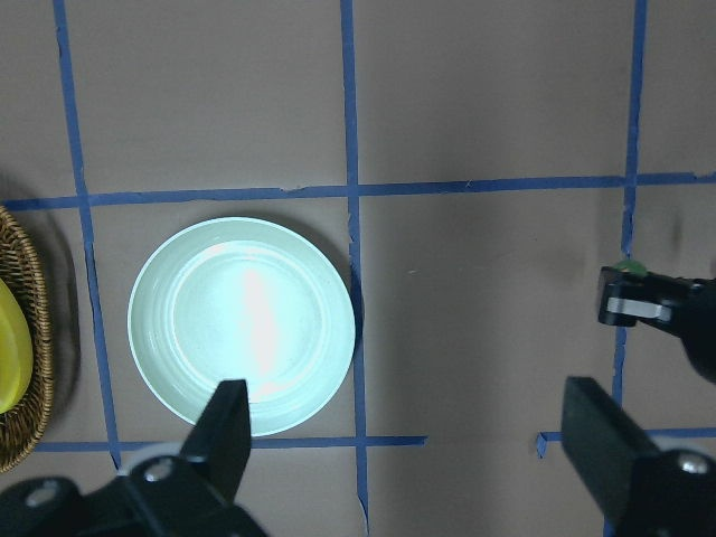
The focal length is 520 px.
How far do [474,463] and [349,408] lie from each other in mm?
132

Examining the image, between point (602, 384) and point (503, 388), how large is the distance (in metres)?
0.09

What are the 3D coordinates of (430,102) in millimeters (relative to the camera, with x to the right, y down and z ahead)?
(52, -136, 435)

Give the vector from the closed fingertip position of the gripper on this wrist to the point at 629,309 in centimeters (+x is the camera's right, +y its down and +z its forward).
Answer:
(15.1, -1.2, 16.4)

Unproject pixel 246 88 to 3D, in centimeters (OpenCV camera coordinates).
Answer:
(-10.0, -14.7, 43.5)

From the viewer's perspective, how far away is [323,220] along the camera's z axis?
0.46 metres

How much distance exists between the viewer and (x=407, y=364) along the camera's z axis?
0.48 m

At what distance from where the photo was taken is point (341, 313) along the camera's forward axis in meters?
0.46

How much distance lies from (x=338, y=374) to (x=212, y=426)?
35.0cm

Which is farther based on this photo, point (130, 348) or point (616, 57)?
point (130, 348)

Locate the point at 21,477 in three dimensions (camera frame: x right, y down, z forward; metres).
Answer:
(-0.339, 0.207, 0.510)

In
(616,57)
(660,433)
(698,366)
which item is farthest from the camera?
(660,433)

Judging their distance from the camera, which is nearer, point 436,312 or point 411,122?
point 411,122

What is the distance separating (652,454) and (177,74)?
43.8 centimetres

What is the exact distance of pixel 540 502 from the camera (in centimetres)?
50.8

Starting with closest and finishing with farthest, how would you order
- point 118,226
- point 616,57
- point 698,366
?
point 698,366 → point 616,57 → point 118,226

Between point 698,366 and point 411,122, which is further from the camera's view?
point 411,122

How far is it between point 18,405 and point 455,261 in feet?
1.37

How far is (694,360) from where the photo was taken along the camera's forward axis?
0.28m

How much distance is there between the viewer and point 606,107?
1.422 feet

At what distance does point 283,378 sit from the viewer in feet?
1.57

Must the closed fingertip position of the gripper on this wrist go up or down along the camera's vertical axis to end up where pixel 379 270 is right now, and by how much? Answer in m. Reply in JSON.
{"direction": "up", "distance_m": 0.035}

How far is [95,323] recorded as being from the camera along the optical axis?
47.7 centimetres

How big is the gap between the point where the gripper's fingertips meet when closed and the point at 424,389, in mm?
338

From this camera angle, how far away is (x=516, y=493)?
1.661 ft

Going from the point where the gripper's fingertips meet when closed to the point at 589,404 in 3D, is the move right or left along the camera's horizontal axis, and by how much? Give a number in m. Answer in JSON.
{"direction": "right", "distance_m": 0.043}

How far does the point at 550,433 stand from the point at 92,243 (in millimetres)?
454
